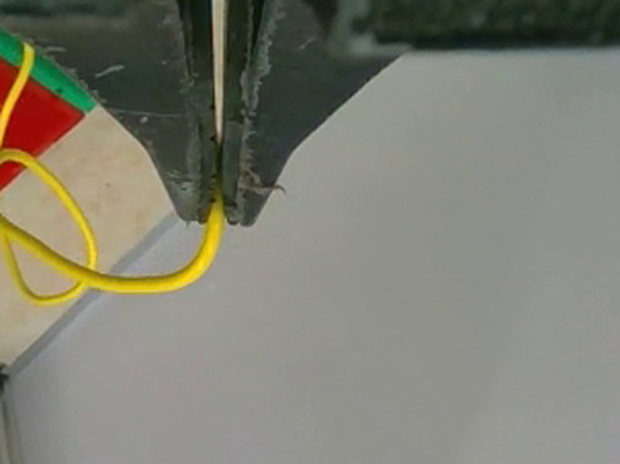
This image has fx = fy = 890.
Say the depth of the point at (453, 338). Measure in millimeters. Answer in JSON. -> {"estimate_mm": 752}
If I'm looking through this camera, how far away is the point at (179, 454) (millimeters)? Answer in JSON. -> {"estimate_mm": 899}
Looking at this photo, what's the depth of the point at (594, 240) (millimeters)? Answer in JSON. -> {"estimate_mm": 707}
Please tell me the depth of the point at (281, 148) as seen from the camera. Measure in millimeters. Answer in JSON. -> {"estimate_mm": 109}
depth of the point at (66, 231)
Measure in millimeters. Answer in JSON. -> {"estimate_mm": 951}
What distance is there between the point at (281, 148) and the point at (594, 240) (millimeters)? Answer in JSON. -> {"estimate_mm": 638}
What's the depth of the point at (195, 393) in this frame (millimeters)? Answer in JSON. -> {"estimate_mm": 915}
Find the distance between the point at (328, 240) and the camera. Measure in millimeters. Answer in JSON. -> {"estimate_mm": 871}
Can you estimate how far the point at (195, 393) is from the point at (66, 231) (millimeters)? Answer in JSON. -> {"estimate_mm": 227}
